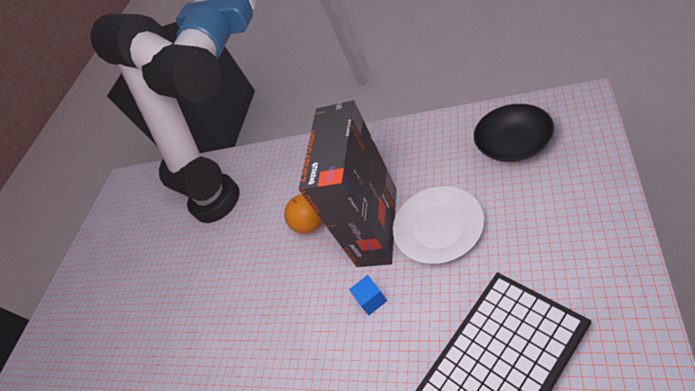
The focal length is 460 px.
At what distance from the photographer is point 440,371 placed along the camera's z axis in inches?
23.37

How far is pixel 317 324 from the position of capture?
2.350 ft

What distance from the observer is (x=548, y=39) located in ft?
6.433

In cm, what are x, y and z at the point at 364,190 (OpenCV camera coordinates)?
(2.5, -0.7, 65.2)

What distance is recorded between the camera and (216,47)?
0.761 metres

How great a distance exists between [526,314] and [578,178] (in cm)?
24.1

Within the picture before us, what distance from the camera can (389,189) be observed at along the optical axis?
0.774 metres

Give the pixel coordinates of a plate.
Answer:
(438,224)

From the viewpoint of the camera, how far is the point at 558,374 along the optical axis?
543 mm

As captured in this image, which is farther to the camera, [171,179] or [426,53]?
[426,53]

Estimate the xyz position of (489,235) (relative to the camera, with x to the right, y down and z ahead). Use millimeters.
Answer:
(216, 61, 698)

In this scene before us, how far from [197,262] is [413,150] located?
1.545ft

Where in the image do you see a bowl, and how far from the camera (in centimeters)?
(513,132), 79.2 centimeters

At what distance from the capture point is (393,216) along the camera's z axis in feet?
2.541

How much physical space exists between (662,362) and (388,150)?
53.5 cm

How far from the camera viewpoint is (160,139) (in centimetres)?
82.8

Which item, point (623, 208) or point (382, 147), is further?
point (382, 147)

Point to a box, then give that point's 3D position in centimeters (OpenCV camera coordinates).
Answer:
(350, 185), at (0.4, -1.4, 59.9)

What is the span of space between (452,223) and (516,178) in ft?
0.423

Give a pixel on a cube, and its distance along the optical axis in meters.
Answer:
(368,295), 0.672 meters

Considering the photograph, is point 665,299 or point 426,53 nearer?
point 665,299
